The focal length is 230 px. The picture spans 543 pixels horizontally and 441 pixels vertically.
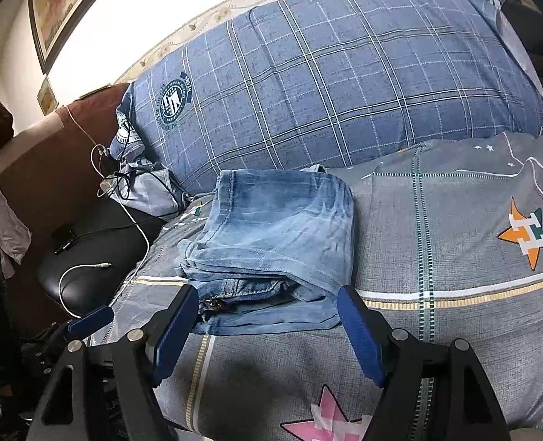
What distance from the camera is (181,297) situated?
3.72 inches

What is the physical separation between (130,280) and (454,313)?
20.92 inches

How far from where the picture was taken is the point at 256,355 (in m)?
0.201

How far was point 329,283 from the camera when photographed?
17.2cm

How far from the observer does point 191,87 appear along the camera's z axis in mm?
516

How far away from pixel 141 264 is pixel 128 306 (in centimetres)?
12.4

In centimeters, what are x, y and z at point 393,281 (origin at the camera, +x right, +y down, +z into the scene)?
(12.0, 5.9, 20.1)

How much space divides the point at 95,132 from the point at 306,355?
90.0 cm

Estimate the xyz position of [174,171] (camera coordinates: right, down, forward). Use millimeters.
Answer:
(-281, -144, 626)

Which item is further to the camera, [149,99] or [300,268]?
[149,99]

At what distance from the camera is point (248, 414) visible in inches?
6.04

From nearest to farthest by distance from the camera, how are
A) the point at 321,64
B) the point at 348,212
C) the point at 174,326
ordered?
the point at 174,326 → the point at 348,212 → the point at 321,64

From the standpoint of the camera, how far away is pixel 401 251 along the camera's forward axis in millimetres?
217

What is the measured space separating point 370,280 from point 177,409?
25.3cm

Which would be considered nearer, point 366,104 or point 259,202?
point 259,202

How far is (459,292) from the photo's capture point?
15.5 centimetres

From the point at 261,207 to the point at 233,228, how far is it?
1.62 inches

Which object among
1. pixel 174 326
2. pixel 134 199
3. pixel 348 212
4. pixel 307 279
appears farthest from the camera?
pixel 134 199

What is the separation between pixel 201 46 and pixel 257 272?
0.596m

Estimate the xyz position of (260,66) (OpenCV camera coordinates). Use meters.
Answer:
(-0.023, -0.352, 0.445)

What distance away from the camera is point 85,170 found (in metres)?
0.572

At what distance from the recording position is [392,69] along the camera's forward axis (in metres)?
0.353

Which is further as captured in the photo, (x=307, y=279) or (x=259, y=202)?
(x=259, y=202)
